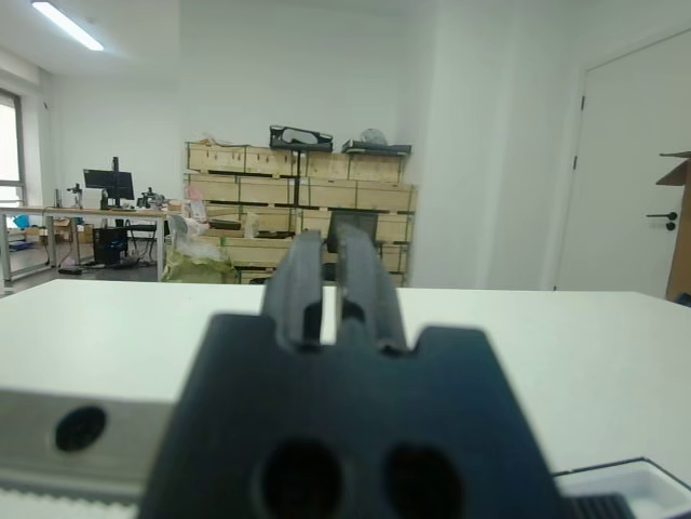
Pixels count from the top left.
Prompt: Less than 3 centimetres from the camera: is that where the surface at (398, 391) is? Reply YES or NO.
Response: NO

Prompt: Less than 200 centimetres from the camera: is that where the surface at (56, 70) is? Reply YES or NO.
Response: NO

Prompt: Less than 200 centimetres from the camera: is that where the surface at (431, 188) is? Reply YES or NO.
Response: NO

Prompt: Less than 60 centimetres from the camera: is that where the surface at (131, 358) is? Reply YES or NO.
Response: YES

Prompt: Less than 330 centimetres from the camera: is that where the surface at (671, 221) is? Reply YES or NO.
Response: YES

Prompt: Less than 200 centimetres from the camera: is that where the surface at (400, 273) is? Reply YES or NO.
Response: NO

